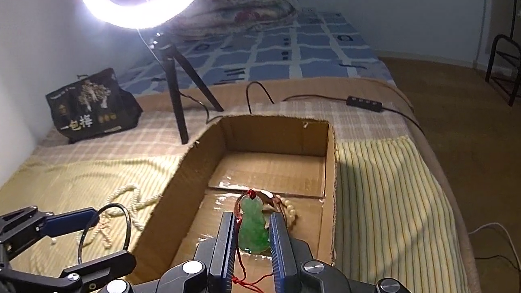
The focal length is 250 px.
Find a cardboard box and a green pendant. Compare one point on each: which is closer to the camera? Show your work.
Cardboard box: pixel (283, 155), depth ≈ 36.0 cm
Green pendant: pixel (254, 236), depth ≈ 11.5 cm
Comparison: 11.5 < 36.0
Closer: green pendant
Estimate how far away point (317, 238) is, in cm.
25.5
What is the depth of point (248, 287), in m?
0.221
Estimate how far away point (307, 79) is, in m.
0.551
